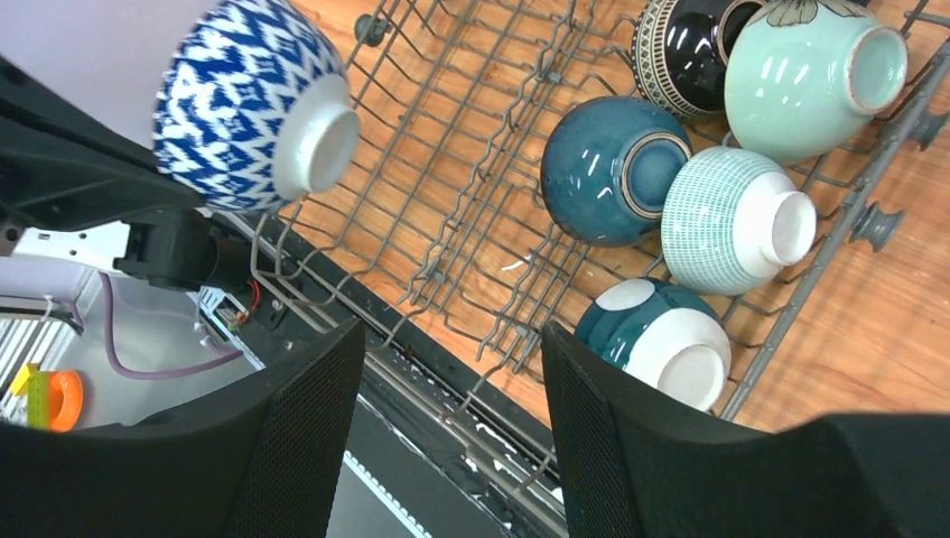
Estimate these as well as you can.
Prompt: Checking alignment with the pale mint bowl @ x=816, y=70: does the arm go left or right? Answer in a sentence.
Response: That's right.

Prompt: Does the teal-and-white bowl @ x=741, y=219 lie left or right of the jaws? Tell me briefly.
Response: Should be right.

